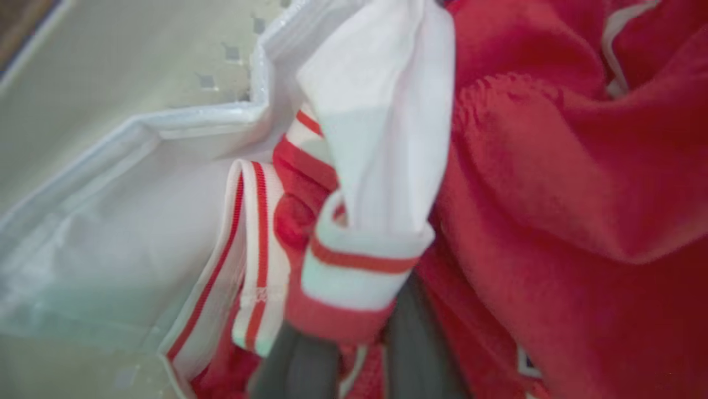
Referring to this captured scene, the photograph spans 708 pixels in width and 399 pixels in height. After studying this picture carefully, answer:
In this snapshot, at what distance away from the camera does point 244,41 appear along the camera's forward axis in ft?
0.624
